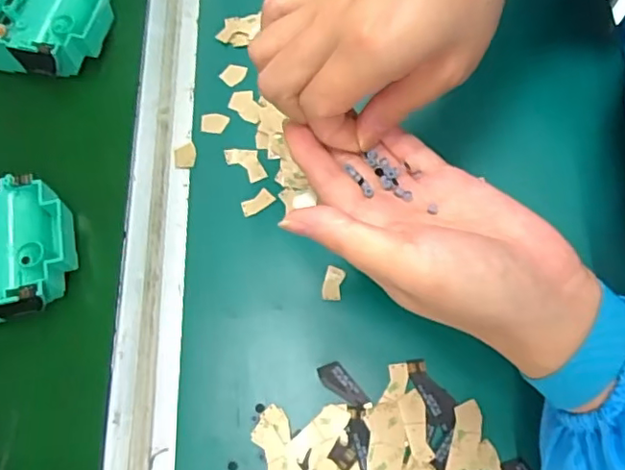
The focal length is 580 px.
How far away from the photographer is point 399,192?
0.286 meters

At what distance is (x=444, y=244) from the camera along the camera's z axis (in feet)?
0.775

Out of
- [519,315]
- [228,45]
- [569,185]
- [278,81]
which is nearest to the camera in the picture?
[519,315]

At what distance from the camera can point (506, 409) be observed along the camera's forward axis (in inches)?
12.47

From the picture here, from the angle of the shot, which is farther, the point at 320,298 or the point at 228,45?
the point at 228,45

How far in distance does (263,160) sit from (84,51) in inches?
5.55

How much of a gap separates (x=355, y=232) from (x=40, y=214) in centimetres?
19.3

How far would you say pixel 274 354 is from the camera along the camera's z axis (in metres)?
0.331

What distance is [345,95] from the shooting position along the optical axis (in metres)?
0.259

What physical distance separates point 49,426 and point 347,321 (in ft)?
0.579

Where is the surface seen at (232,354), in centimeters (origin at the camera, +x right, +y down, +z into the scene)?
(-4.4, 6.6, 33.2)

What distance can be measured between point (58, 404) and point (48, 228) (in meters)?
0.100

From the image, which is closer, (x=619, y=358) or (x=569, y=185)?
(x=619, y=358)

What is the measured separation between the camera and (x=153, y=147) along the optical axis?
0.379 metres

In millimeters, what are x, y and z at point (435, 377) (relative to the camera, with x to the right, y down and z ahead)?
(69, 79, 325)

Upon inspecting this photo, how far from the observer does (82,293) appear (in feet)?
1.205

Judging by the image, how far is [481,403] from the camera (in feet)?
1.046

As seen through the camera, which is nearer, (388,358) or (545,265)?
(545,265)

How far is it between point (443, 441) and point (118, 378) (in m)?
0.182

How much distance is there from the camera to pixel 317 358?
0.331m

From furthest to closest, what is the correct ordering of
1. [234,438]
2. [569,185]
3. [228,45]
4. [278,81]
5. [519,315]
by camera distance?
[228,45], [569,185], [234,438], [278,81], [519,315]

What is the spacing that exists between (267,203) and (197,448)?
14.5cm

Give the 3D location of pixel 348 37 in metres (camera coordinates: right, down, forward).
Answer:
(0.016, -0.087, 0.250)
